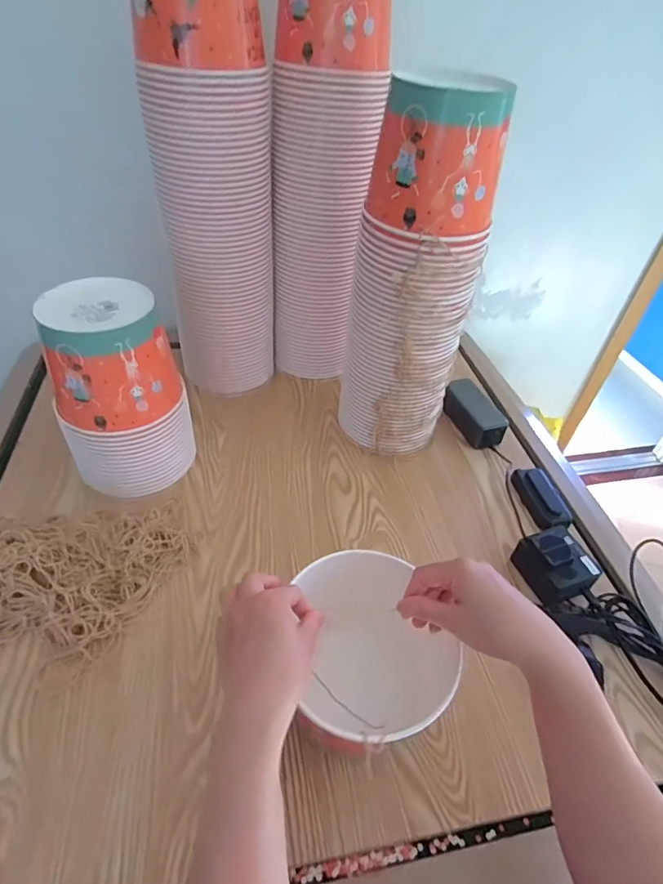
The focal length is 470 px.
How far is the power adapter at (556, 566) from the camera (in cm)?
60.1
